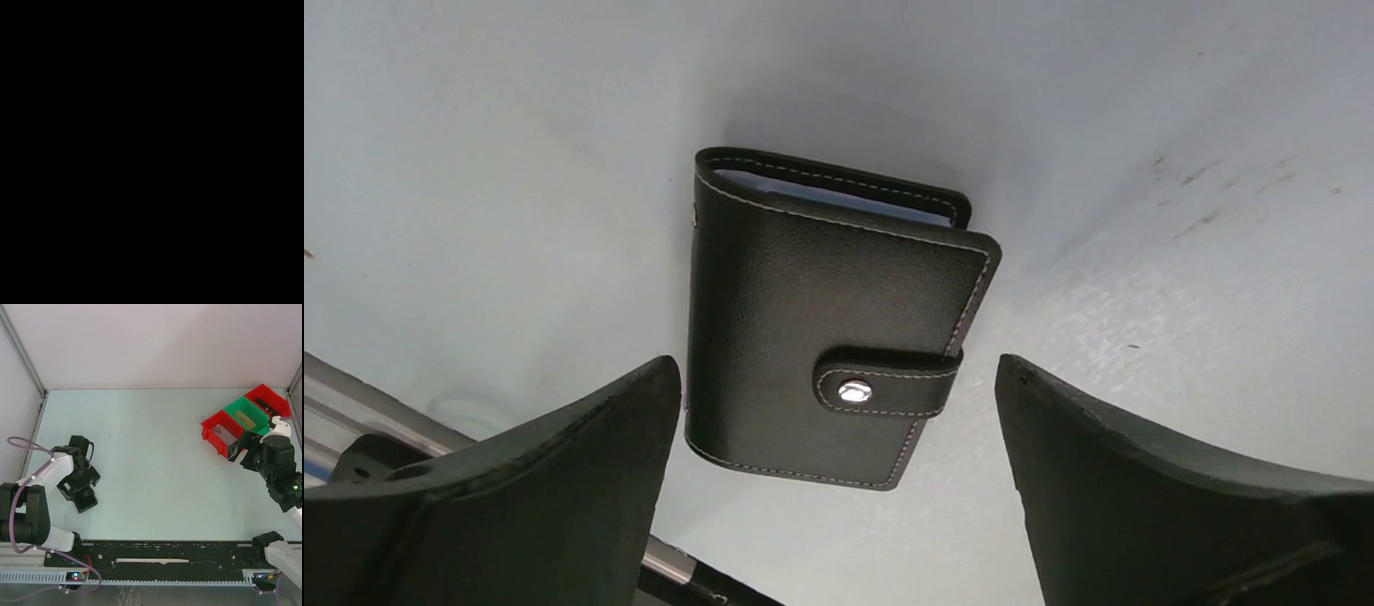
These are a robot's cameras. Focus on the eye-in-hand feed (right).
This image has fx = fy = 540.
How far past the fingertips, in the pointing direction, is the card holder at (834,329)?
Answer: I'd say 0.7 cm.
